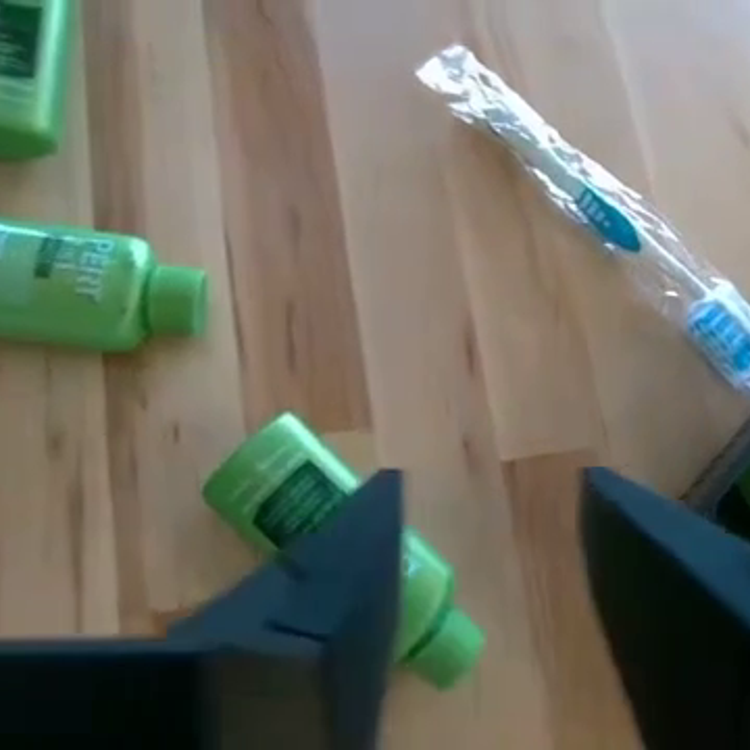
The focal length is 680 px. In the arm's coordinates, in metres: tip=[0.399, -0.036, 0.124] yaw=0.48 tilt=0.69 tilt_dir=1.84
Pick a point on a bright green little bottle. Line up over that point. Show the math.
Bright green little bottle: at (1, 53)
Spot straight below the gripper: (406, 543)
Error right in the picture ≈ -0.143 m
Error up in the picture ≈ 0.151 m
Picture right, in the arm's axes = (cos(yaw), sin(yaw)) = (cos(0.48), sin(0.48)) = (0.887, 0.462)
Picture up, in the arm's axes = (-sin(yaw), cos(yaw)) = (-0.462, 0.887)
Move = error right × picture right + error up × picture up = -0.143 × (0.887, 0.462) + 0.151 × (-0.462, 0.887) = (-0.197, 0.068) m
Goal = tip + move = (0.399, -0.036) + (-0.197, 0.068) = (0.202, 0.032) m
Distance to move = √((-0.197)² + 0.068²) = 0.208 m
Lined up before moving (within 0.02 m)? 0.208 ≥ 0.02, so no
